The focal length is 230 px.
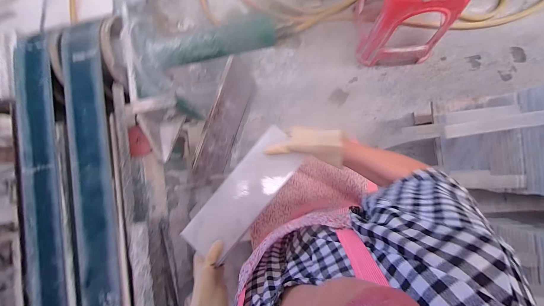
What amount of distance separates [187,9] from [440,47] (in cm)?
153.6

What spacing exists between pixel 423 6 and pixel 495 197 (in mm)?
847

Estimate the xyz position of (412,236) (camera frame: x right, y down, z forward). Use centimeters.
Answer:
(12.3, 7.3, 20.3)

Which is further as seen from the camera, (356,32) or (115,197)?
(356,32)

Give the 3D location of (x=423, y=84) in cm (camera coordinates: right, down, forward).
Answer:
(83.0, -37.5, 126.7)

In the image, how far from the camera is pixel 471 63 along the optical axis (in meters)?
1.263

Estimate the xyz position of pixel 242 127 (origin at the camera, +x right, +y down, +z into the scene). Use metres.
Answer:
(-0.179, -0.157, 1.399)

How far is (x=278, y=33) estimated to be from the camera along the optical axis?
0.726 meters

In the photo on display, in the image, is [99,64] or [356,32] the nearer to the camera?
[99,64]

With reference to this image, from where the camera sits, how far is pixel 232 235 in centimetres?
48.4

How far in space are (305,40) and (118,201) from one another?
4.073ft

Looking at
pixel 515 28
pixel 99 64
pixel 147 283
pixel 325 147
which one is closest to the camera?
pixel 325 147

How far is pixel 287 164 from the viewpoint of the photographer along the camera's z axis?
485 millimetres

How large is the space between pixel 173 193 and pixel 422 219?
75.0cm

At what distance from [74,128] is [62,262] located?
366 millimetres

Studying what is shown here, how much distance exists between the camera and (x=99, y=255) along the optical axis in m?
0.611

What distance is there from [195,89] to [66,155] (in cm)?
89.8

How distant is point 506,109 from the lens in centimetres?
67.4

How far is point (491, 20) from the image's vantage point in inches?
48.80

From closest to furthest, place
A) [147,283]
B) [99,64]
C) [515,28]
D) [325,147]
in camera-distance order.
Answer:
[325,147], [147,283], [99,64], [515,28]

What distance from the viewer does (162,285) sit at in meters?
0.641

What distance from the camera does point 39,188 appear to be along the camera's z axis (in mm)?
646
